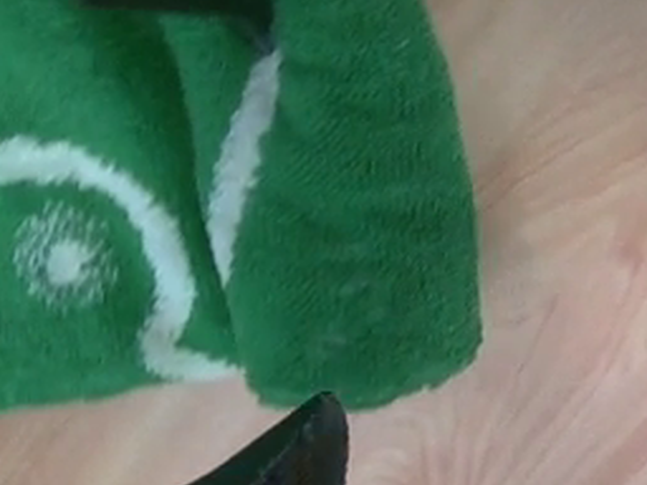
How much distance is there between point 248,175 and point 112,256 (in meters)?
0.041

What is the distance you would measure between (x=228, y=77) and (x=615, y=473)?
122 mm

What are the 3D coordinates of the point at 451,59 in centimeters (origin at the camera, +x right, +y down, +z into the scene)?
(2.5, -3.6, 19.5)

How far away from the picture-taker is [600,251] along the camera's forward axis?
0.660ft

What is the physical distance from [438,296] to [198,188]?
48mm

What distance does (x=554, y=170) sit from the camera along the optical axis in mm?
198

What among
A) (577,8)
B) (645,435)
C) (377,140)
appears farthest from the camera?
(645,435)

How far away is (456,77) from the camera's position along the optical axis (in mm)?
196

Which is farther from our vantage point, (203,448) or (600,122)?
(203,448)

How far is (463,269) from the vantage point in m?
0.175

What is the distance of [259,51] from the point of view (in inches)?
6.55

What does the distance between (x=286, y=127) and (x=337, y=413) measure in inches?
1.83

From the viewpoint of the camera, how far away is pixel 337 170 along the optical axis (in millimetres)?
165

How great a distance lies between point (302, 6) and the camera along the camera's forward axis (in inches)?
5.91

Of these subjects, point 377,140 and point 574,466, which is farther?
point 574,466

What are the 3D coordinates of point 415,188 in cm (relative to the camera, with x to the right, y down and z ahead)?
(1.6, -0.9, 16.7)

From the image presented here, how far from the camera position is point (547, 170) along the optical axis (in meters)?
0.198

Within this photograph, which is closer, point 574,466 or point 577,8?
point 577,8

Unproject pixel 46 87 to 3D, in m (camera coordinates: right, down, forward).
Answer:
(-0.047, -0.027, 0.187)

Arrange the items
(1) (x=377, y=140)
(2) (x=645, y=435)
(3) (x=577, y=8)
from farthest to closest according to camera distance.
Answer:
(2) (x=645, y=435)
(3) (x=577, y=8)
(1) (x=377, y=140)

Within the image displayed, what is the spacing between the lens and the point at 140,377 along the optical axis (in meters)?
0.218

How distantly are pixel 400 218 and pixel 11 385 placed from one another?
9.9 cm

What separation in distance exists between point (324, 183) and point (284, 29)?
0.026 meters
